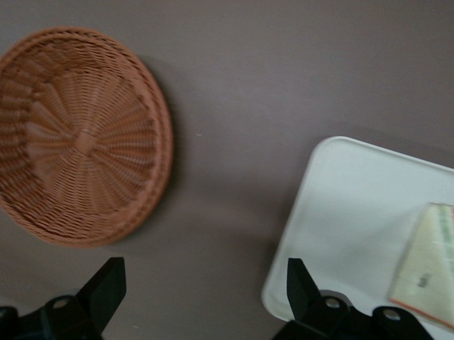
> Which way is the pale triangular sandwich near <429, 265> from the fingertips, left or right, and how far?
Close to 27 centimeters to the right.
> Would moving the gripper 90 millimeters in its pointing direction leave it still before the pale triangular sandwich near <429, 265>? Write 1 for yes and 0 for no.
1
